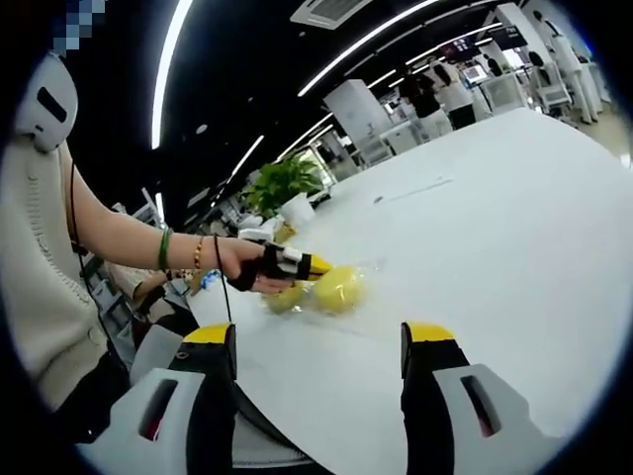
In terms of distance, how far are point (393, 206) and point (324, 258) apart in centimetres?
22.5

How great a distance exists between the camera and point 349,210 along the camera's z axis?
0.722m

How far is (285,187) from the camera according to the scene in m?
0.893

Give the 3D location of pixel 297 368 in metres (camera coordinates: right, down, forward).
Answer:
(-0.029, 0.187, 0.245)

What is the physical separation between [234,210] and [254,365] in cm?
609.9

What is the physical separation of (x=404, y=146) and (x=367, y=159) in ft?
2.867

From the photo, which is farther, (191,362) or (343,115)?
(343,115)

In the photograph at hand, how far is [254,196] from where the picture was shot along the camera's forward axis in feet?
3.128

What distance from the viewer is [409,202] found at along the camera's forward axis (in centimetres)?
47.3

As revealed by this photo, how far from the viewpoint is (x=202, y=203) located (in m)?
5.459

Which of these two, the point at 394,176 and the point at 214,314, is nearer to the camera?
the point at 214,314

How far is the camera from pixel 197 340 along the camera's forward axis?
80 millimetres

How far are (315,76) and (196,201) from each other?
176.19 inches

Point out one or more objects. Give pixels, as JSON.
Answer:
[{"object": "white table", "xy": [514, 199]}]

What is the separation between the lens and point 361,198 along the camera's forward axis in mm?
759

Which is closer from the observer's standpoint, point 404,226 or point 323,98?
point 404,226

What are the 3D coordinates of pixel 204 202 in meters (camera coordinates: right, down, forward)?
(-3.355, -0.922, 5.484)

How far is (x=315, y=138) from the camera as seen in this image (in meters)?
5.603
